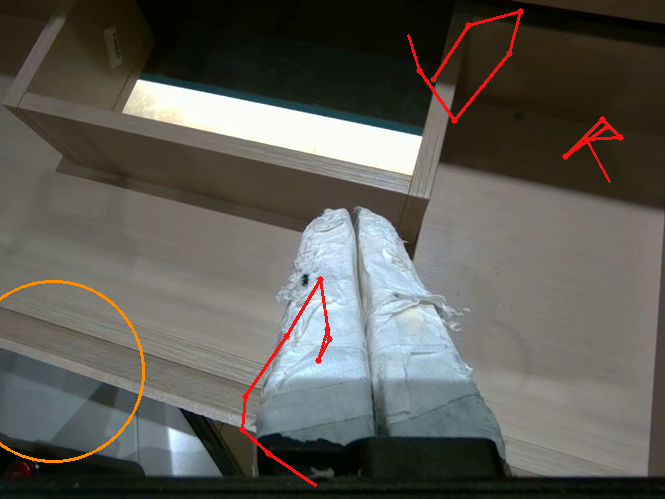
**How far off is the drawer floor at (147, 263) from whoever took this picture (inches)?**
19.0

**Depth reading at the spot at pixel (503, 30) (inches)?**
16.9

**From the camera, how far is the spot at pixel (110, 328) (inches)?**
18.1

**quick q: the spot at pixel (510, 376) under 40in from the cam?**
Yes

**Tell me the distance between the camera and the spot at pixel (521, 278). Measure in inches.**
18.5

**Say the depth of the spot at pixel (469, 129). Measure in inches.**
20.7

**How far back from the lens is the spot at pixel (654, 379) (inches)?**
17.1

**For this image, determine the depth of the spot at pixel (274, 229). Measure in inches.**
19.3

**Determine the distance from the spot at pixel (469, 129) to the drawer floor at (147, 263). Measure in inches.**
15.5

